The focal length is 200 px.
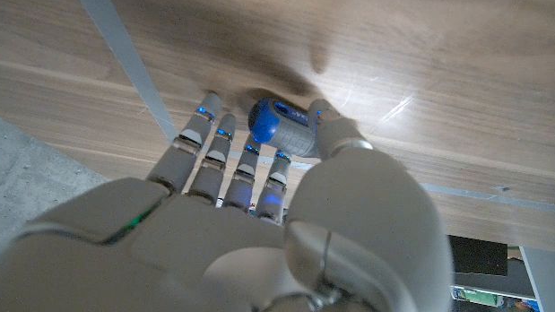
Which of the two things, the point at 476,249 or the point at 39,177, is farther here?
the point at 476,249

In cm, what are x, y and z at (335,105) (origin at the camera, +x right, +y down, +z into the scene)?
(4.7, -3.8, 16.3)

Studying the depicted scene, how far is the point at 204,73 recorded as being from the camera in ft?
0.486

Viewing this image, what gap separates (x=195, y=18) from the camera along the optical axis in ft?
0.375

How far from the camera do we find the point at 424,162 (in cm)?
22.7

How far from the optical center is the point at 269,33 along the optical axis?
0.388 ft

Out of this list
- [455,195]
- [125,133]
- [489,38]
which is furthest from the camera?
[455,195]

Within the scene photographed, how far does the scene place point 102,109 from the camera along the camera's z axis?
0.204 meters

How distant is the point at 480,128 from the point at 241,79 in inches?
7.74

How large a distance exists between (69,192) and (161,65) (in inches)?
15.55

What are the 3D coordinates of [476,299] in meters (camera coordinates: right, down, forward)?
(1.523, 1.015, 1.549)

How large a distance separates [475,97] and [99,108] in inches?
12.95

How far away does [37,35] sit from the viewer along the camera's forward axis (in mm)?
134

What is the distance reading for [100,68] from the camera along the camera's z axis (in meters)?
0.154

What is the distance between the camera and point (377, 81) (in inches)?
5.50

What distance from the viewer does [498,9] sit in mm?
99

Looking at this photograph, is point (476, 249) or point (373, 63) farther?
point (476, 249)

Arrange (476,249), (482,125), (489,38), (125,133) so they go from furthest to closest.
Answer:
1. (476,249)
2. (125,133)
3. (482,125)
4. (489,38)

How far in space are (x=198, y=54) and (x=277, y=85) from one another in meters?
0.057

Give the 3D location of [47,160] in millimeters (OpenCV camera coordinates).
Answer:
(-378, 8, 314)

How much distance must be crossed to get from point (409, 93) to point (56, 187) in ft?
1.723

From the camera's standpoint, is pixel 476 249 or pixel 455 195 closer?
pixel 455 195

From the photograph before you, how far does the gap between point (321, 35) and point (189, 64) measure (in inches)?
3.61
